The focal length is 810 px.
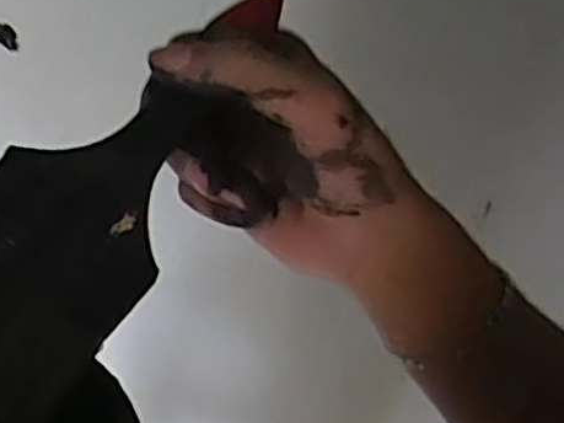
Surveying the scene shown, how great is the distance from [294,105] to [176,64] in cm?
4.4

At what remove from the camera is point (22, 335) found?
273mm

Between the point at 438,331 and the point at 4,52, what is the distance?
2.808ft

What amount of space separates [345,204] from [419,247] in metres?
0.039

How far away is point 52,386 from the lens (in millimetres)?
277

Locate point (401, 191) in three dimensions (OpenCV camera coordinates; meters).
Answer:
(0.042, -0.007, 0.323)

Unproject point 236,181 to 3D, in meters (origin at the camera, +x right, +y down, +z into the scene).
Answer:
(-0.017, -0.011, 0.304)

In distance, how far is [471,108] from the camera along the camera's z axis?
132.0 centimetres

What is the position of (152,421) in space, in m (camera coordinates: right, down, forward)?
(-0.279, 0.461, 1.755)

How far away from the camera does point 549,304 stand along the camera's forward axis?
131.9 centimetres

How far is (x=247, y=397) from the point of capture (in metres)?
1.690

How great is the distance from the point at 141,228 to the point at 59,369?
5.8 centimetres

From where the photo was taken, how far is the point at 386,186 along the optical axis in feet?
1.039

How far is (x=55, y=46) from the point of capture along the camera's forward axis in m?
1.046

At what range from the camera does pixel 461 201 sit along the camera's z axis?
1.336m

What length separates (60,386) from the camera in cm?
27.8

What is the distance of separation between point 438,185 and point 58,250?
1107 mm

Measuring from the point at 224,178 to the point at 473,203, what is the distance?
3.504ft
